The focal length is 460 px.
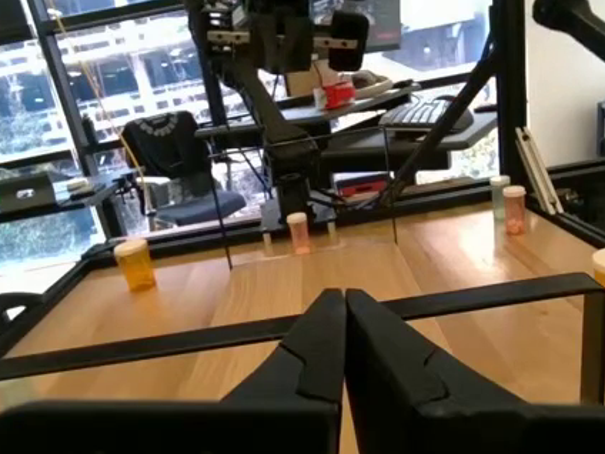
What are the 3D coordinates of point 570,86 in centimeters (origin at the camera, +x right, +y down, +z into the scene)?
(188.1, -98.8, 323.5)

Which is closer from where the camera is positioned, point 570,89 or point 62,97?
point 62,97

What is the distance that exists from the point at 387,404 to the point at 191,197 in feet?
9.674

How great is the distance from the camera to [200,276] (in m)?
0.673

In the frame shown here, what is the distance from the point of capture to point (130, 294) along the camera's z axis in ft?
2.141

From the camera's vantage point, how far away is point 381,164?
1.003 meters

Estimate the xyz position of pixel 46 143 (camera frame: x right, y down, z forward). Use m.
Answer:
(-1.690, -0.550, 3.032)

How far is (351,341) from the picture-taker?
3.43 inches

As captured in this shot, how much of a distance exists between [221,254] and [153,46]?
2.601 m

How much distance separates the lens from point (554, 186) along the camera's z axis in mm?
780

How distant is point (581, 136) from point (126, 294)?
3.602 meters

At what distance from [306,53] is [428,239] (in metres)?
0.310

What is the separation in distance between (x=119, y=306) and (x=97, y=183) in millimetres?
1721

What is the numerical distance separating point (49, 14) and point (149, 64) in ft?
2.109

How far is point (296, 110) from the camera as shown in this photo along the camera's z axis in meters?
1.218

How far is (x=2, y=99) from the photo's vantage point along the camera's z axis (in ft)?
9.633

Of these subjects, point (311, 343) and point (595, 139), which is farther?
point (595, 139)

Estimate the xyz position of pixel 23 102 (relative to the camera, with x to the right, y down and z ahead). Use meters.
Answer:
(-1.793, -0.802, 2.951)

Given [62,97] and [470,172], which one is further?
[62,97]

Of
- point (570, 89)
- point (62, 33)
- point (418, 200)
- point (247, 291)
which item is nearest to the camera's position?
point (247, 291)

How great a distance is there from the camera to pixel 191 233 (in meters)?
0.830

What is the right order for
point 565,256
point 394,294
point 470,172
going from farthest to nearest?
point 470,172
point 565,256
point 394,294

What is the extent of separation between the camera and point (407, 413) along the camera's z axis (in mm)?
60
